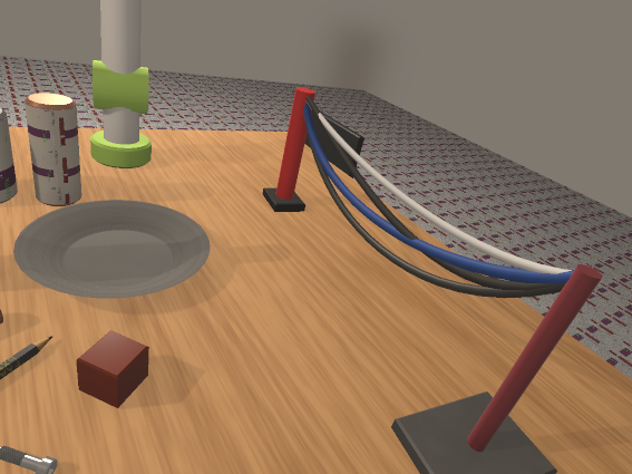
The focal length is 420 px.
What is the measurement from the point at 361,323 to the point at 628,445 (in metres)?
0.281

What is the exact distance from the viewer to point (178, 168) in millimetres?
729

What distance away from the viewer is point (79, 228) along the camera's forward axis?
0.507 m

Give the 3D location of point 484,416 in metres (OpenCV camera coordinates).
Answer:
(0.136, 0.145, 0.344)

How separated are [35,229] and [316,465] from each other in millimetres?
387

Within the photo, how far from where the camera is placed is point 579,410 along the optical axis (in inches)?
17.44

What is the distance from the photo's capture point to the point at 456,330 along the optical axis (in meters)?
0.513

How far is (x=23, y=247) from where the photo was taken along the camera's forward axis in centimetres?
43.7

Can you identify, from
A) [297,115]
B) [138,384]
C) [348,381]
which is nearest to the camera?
[138,384]

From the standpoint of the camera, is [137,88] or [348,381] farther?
[137,88]

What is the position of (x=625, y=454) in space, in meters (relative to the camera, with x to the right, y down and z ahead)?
(0.295, 0.207, 0.407)

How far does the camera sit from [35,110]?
1.588ft

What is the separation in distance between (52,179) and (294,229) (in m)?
0.323

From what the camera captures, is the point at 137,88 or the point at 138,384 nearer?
the point at 138,384

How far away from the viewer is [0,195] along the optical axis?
1.710 feet

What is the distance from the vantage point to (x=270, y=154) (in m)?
0.885

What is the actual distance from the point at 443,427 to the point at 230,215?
404 millimetres

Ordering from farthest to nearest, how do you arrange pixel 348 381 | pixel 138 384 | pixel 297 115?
pixel 297 115 > pixel 348 381 > pixel 138 384

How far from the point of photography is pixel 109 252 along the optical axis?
0.488 metres

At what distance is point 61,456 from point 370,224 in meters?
0.521

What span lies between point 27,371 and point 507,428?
0.412 m

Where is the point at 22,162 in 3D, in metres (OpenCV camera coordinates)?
(-0.439, -0.112, 0.630)
